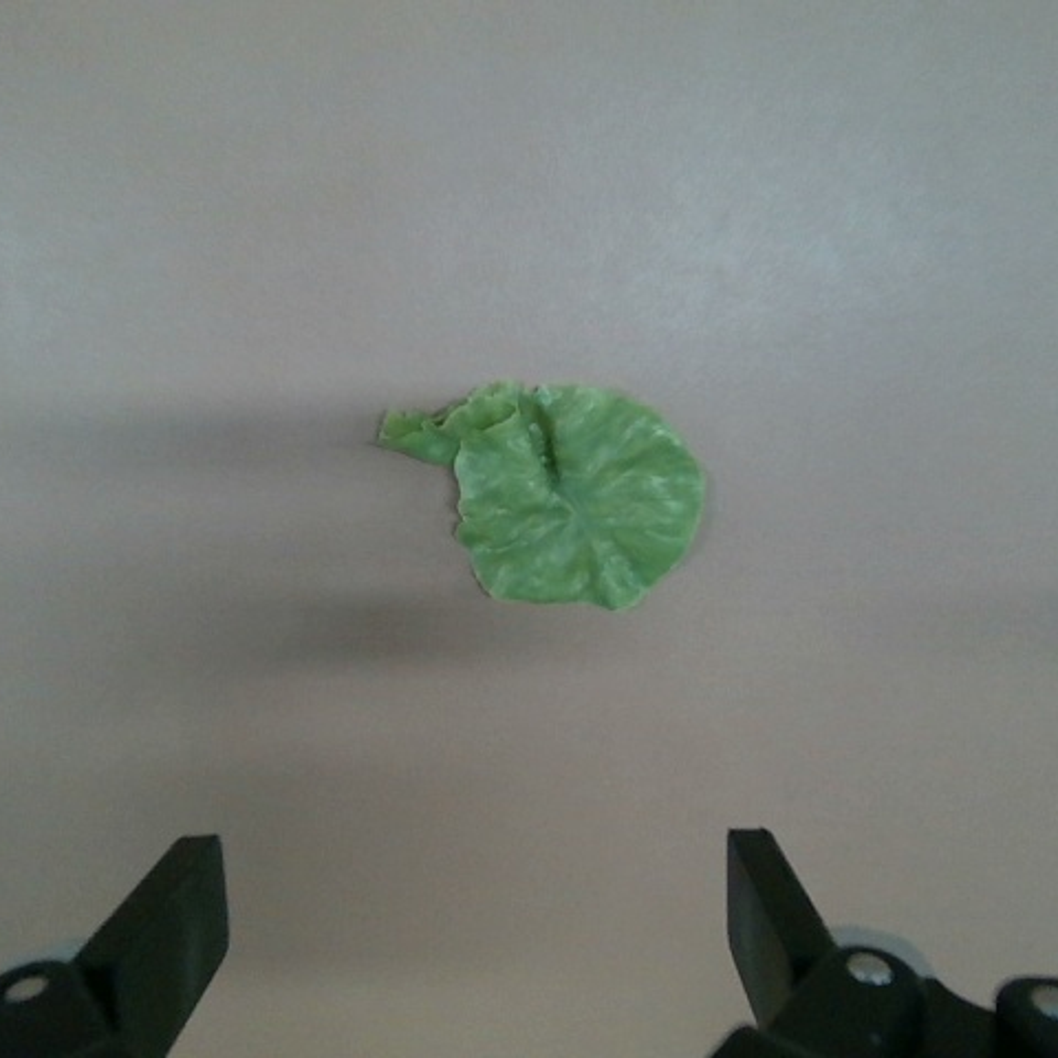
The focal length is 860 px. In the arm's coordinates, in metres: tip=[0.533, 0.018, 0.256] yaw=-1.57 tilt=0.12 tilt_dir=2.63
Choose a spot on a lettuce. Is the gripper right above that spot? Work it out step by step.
Lettuce: pixel (569, 492)
Going straight down, the gripper lands at: (538, 539)
Offset right in the picture ≈ 0.015 m
Offset up in the picture ≈ 0.022 m
Picture right, in the arm's axes = (cos(yaw), sin(yaw)) = (cos(-1.57), sin(-1.57)) = (0.001, -1.000)
Picture up, in the arm's axes = (-sin(yaw), cos(yaw)) = (1.000, 0.001)
Move = offset right × picture right + offset up × picture up = 0.015 × (0.001, -1.000) + 0.022 × (1.000, 0.001) = (0.022, -0.015) m
New position = tip + move = (0.533, 0.018) + (0.022, -0.015) = (0.555, 0.003) m
Distance to move = √(0.022² + (-0.015)²) = 0.027 m
Lined up (within 0.02 m)? 0.027 ≥ 0.02, so no
